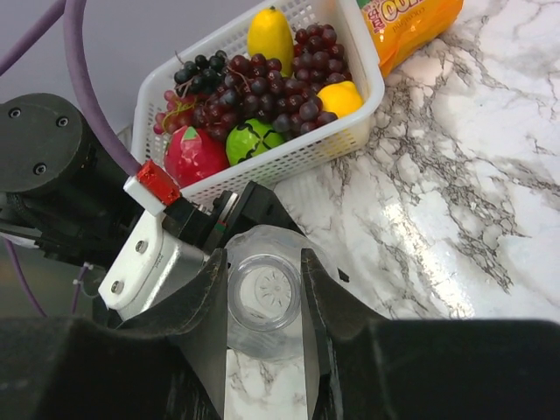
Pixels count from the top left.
If the picture were flipped upside down, would the red fruit at 194,156 be below the longer yellow fruit at 269,35?
No.
Would packing the yellow lemon at 339,98 away shrink the tally of items right of the gripper in the camera's view?
Yes.
